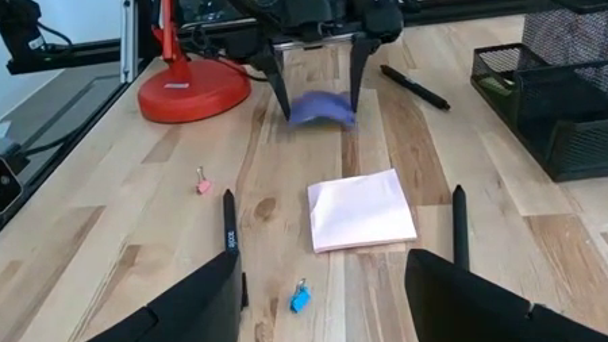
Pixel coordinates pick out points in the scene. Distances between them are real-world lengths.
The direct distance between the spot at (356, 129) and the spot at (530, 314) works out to 0.405 m.
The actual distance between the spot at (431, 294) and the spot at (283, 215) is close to 0.279 m.
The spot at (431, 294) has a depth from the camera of 0.090 m.
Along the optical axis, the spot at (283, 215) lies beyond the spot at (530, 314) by 0.294 m.
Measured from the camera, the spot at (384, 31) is 0.443 m away.
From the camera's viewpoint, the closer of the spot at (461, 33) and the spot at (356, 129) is the spot at (356, 129).
